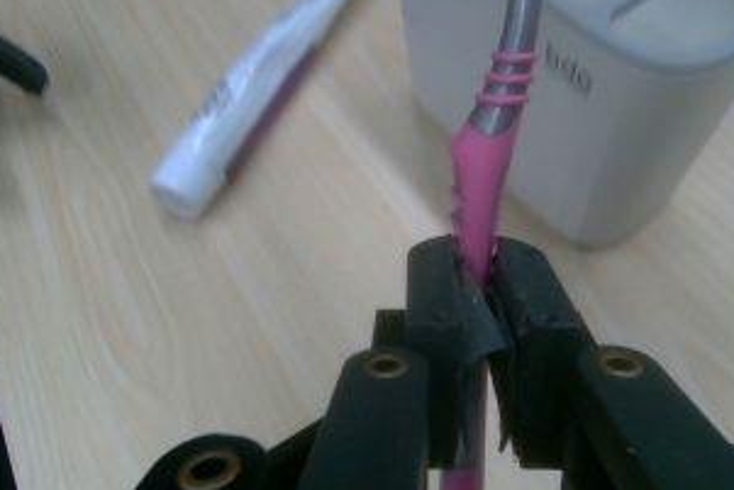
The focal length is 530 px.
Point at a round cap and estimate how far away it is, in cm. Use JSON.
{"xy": [186, 181], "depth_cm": 24.7}
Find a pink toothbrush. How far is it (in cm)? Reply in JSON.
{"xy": [484, 140], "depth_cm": 8.5}
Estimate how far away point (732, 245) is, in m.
0.247
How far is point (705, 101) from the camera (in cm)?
16.8
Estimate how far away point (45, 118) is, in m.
0.304
